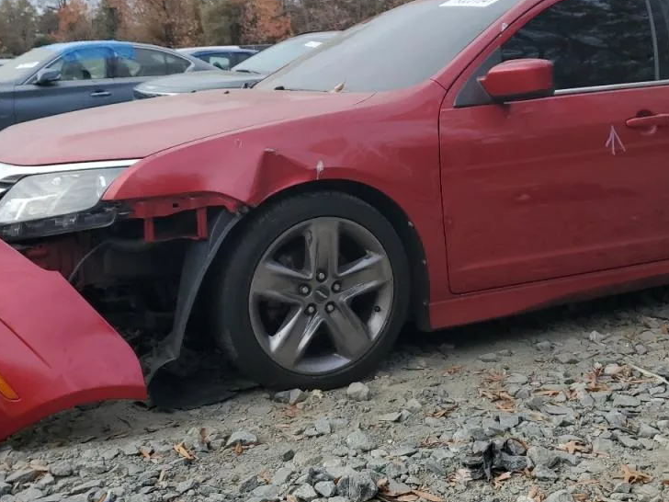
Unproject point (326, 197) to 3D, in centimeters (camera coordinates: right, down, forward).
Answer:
(-3, -20, 351)

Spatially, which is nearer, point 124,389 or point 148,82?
point 124,389

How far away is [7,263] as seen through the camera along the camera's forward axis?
10.4ft

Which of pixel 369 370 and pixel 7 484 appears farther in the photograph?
pixel 369 370

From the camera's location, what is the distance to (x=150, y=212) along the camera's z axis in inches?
129

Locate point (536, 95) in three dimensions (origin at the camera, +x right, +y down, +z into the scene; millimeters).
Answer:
(854, -660, 3886)

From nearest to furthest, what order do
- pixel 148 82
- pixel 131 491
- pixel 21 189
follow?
pixel 131 491, pixel 21 189, pixel 148 82

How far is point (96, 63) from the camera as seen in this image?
11.3 m

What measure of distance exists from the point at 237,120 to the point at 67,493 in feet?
4.83

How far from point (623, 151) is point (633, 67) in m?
0.43

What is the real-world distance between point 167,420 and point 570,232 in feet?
6.04

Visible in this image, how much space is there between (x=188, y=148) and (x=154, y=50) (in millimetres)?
8893

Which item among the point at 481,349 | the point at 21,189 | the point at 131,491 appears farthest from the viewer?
the point at 481,349

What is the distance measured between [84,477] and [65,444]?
0.31m

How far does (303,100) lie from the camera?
3840mm

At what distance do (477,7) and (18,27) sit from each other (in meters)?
71.9

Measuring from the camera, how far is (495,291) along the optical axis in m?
3.88

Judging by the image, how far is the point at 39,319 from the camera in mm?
3069

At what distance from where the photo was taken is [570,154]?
3919 mm

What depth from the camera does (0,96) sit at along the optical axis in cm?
1113

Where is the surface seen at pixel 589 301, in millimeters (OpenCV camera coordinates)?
(1290, 254, 4664)

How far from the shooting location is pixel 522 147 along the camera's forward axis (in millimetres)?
3816

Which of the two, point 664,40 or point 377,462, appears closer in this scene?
point 377,462
